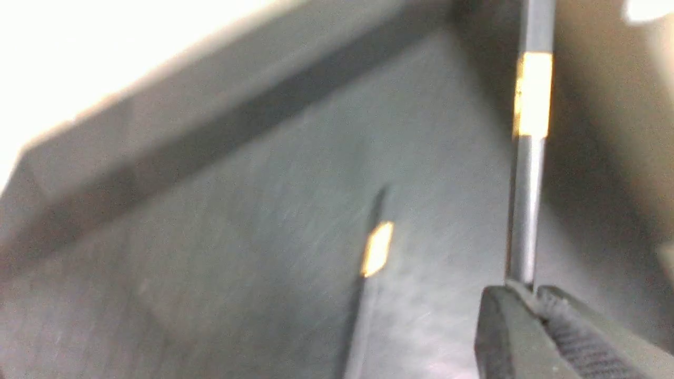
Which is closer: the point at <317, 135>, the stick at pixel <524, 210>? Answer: The stick at pixel <524, 210>, by the look of it.
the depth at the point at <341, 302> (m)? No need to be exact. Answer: That's 0.24 meters.
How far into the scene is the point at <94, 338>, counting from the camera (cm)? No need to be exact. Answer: Approximately 22 centimeters.
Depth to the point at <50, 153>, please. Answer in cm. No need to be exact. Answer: Roughly 23 centimeters.
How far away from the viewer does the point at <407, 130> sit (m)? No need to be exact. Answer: Somewhere near 0.25 meters.
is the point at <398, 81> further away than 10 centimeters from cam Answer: Yep.
